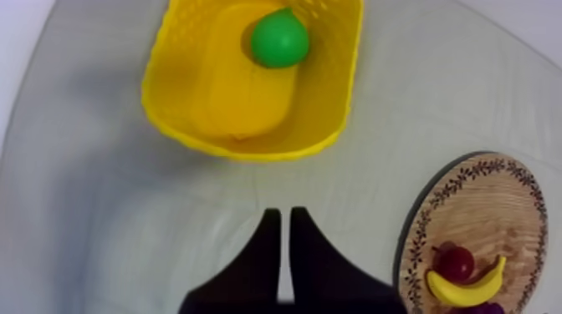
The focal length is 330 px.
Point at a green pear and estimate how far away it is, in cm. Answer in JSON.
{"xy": [280, 39], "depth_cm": 34.3}
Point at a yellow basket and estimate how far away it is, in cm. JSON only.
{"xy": [328, 137], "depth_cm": 28.6}
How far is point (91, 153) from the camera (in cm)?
37.7
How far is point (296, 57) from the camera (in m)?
0.36
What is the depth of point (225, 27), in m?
0.39
